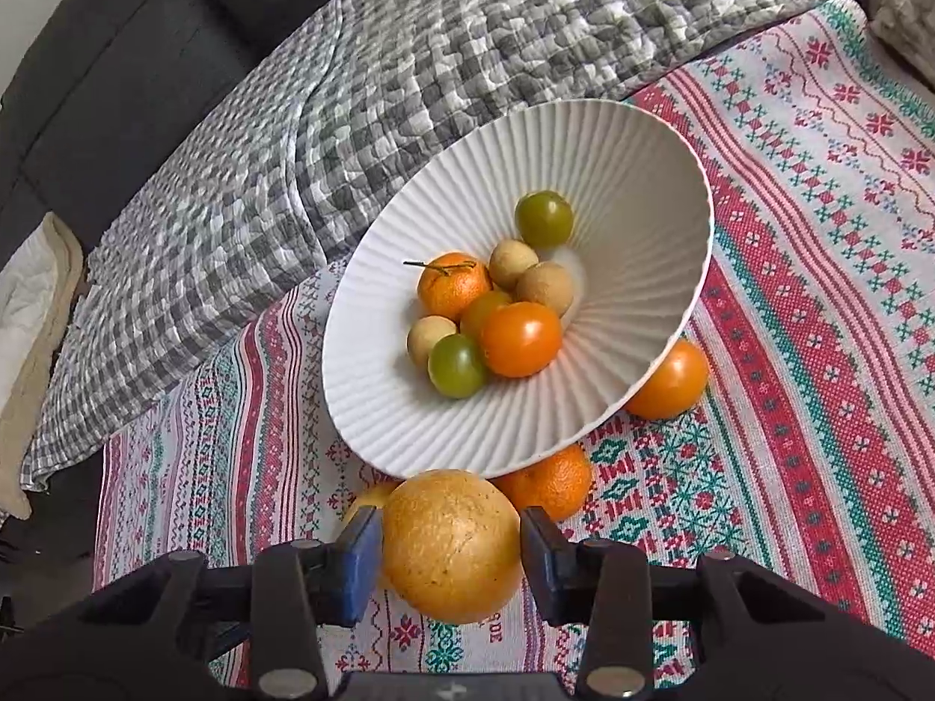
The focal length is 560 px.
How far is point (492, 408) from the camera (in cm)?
23.7
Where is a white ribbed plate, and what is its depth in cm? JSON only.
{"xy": [635, 184], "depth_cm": 23.2}
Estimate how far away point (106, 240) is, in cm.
87.2
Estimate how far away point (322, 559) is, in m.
0.101
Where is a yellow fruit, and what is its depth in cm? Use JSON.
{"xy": [452, 532], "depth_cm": 12.3}
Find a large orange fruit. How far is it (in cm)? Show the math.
Position in the image: (452, 279)
Edge pixels: (425, 309), (476, 259)
Size in pixels = √((476 - 425)² + (309 - 259)²) = 71 px
Real size ≈ 3.5 cm
Depth = focal length × real size / size in pixels = 560 × 3.5 / 71 = 27.6 cm
